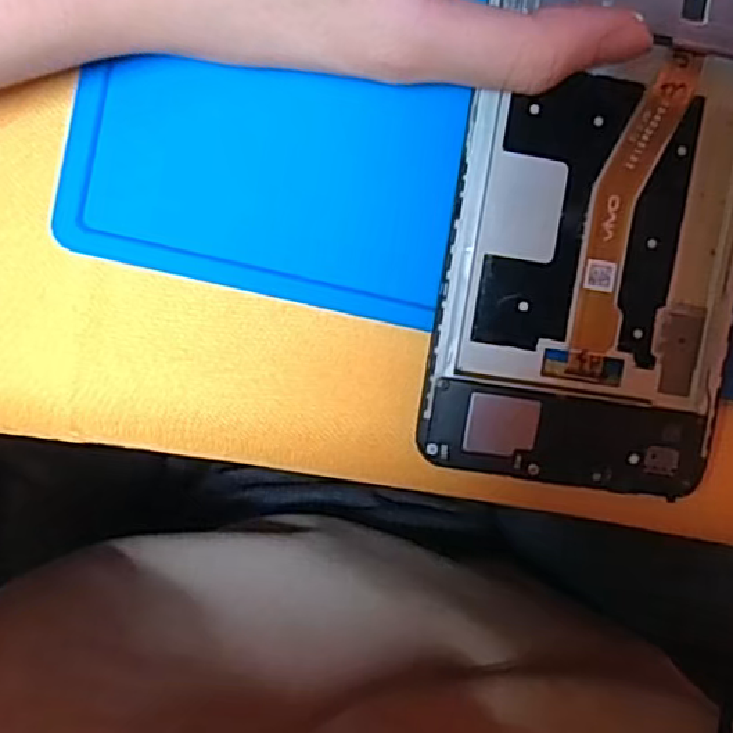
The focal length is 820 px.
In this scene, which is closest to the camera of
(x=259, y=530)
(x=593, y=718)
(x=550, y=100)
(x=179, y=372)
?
(x=550, y=100)

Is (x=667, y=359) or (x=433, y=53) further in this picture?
(x=667, y=359)

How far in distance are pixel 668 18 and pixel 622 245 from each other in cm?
5.3

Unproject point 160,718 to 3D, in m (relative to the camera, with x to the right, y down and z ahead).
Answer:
(-0.072, 0.127, 0.328)

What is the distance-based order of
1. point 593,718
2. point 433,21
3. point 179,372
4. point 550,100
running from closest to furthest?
point 433,21 < point 550,100 < point 179,372 < point 593,718

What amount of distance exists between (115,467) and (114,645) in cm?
12.4

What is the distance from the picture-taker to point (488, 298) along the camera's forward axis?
0.630 feet

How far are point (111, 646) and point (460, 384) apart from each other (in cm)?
21.9

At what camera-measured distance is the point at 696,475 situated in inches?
7.63

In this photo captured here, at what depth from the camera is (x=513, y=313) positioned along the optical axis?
0.193 metres

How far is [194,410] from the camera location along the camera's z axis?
0.208 meters

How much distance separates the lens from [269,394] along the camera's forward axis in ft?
0.679

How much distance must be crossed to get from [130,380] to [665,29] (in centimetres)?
15.0

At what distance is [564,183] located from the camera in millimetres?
187

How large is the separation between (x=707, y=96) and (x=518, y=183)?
5.0 cm

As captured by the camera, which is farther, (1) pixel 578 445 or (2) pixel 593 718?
(2) pixel 593 718

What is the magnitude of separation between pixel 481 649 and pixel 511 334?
220 mm

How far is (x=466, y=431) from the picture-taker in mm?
193

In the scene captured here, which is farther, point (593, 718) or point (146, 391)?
point (593, 718)

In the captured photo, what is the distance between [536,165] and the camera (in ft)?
0.612

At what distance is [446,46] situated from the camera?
16.4 centimetres

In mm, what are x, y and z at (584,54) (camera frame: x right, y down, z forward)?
(47, -68, 168)

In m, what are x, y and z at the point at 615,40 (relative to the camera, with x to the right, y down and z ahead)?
(0.055, -0.072, 0.169)
